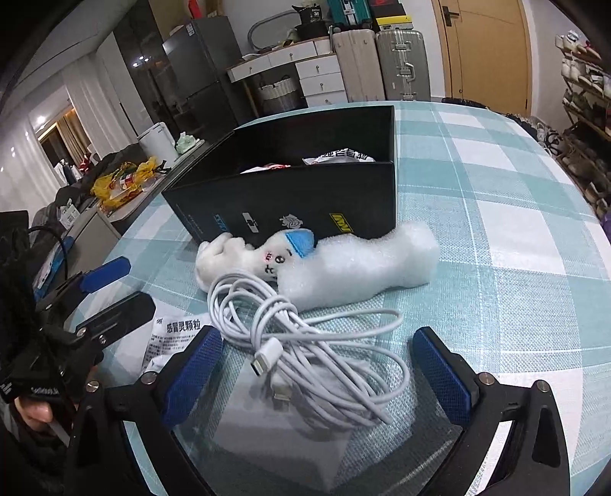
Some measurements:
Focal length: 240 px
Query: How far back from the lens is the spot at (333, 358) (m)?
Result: approximately 0.108 m
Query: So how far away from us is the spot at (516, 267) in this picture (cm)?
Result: approximately 12.3 cm
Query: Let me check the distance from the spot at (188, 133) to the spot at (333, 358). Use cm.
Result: approximately 312.9 cm
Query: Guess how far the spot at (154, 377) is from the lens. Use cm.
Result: approximately 6.3 cm
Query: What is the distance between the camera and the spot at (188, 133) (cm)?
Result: approximately 223.5 cm
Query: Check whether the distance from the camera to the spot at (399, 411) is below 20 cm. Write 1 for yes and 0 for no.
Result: 1
